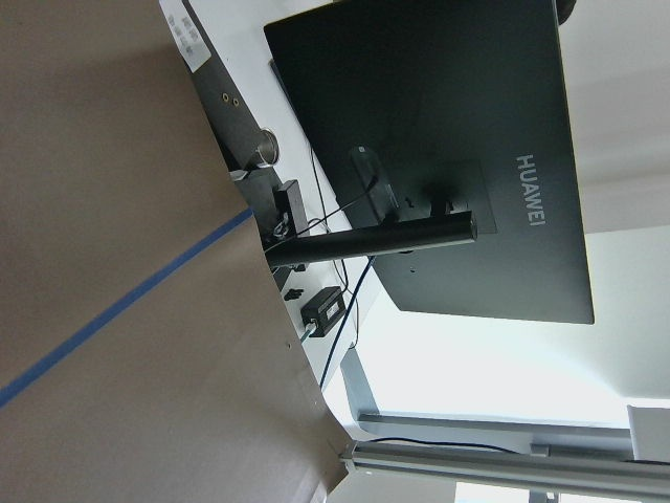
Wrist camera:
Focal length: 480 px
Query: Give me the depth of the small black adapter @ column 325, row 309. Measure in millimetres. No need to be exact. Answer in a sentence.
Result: From where the picture was taken, the small black adapter @ column 325, row 309 is about 816mm away.
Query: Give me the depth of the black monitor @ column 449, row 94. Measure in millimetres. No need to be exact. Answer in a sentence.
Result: From where the picture was taken, the black monitor @ column 449, row 94 is about 533mm away.
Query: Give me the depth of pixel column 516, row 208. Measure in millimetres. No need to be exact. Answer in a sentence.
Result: From where the picture was taken, pixel column 516, row 208 is about 597mm away.
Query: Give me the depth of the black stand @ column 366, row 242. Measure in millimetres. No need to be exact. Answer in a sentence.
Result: From where the picture was taken, the black stand @ column 366, row 242 is about 615mm away.
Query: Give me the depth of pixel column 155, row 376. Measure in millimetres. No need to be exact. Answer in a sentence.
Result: From where the picture was taken, pixel column 155, row 376 is about 432mm away.
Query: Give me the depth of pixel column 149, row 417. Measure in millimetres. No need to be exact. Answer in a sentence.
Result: From where the picture was taken, pixel column 149, row 417 is about 422mm away.
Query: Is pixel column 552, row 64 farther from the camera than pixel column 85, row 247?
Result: yes
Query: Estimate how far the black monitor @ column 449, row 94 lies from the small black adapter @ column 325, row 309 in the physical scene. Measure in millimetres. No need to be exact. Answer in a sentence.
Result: The small black adapter @ column 325, row 309 and the black monitor @ column 449, row 94 are 418mm apart.
